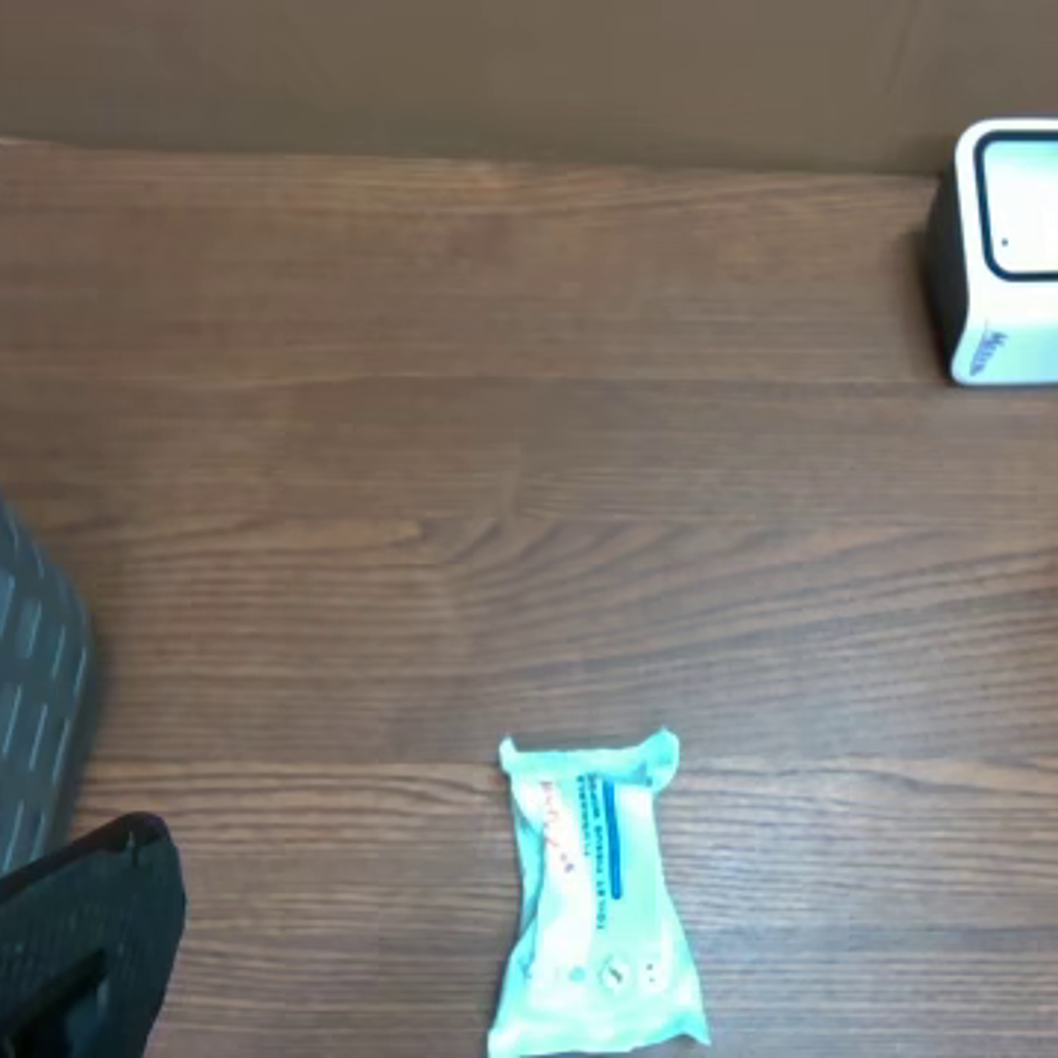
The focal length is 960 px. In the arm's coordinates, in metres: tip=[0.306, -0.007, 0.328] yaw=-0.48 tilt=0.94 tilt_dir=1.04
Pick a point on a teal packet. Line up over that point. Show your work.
Teal packet: pixel (598, 994)
Going straight down, the gripper lands at: (598, 986)
Offset right in the picture ≈ 0.000 m
Offset up in the picture ≈ -0.003 m
Picture right, in the arm's axes = (cos(yaw), sin(yaw)) = (cos(-0.48), sin(-0.48)) = (0.887, -0.462)
Picture up, in the arm's axes = (-sin(yaw), cos(yaw)) = (0.462, 0.887)
Move = offset right · picture right + offset up · picture up = 0.000 · (0.887, -0.462) + (-0.003) · (0.462, 0.887) = (-0.001, -0.003) m
Target = tip + move = (0.306, -0.007) + (-0.001, -0.003) = (0.305, -0.010) m
Length of the move = √((-0.001)² + (-0.003)²) = 0.003 m
Already lined up (within 0.02 m)? 0.003 < 0.02, so yes
